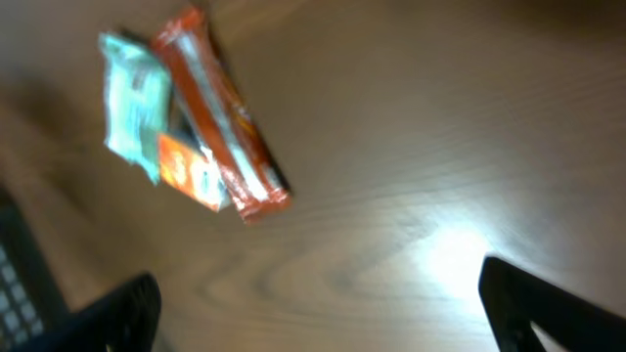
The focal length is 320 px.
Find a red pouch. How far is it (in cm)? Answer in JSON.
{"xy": [183, 48], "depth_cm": 27.7}
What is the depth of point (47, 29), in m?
0.356
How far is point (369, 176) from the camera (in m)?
0.240
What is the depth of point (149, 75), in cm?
28.3
